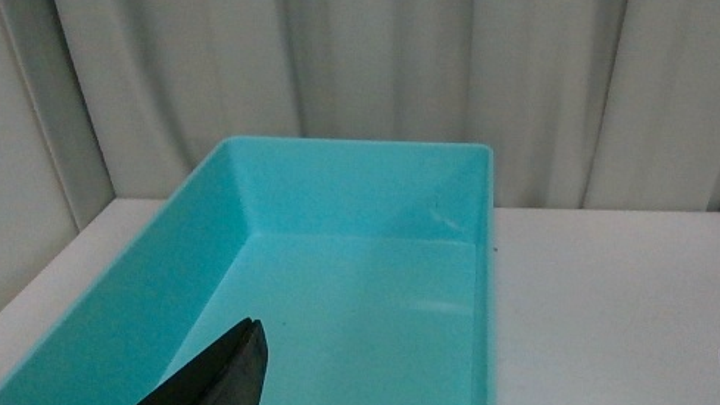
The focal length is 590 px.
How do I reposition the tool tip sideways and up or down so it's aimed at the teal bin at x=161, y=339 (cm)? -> Left 20.5 cm; down 22.2 cm
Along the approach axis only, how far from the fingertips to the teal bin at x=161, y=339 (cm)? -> ~23.0 cm
